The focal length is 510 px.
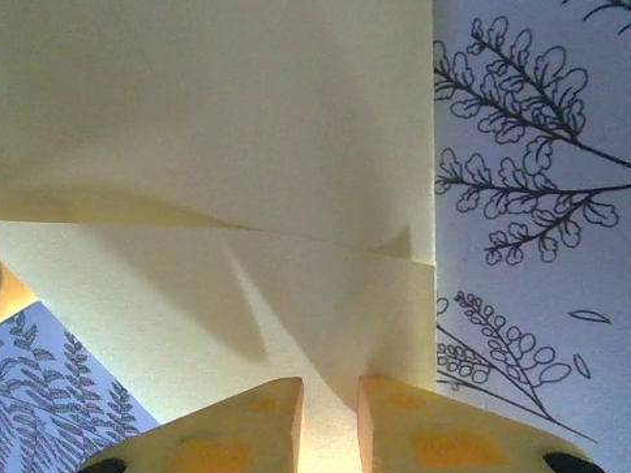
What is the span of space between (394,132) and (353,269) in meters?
0.024

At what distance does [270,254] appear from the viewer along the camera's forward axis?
93 millimetres

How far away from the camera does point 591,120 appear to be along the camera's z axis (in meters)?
0.063

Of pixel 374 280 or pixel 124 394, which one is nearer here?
pixel 374 280

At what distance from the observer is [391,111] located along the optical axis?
7.4 centimetres

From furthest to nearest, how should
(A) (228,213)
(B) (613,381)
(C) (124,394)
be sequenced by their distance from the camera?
(C) (124,394) → (A) (228,213) → (B) (613,381)

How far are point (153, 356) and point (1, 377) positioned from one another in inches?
3.65

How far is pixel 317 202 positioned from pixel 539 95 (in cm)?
3.7

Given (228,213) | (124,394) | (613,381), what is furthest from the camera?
(124,394)

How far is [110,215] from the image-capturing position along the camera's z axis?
0.110 m

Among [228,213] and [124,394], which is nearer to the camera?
[228,213]

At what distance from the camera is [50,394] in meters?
0.161

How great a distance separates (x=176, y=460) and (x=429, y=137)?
0.056 m

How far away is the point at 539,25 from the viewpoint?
0.062m

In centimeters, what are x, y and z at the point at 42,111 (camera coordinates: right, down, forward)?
(-6.3, -2.9, 11.7)

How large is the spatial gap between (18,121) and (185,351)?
70 millimetres

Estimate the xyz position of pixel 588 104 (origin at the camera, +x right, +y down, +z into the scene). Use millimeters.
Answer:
(34, -17, 62)

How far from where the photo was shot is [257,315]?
99 mm

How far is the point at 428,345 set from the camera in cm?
8.5

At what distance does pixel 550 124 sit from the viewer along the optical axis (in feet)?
0.214

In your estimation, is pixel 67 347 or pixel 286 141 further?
pixel 67 347

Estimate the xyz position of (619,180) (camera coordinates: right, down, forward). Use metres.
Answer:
(0.039, -0.007, 0.063)
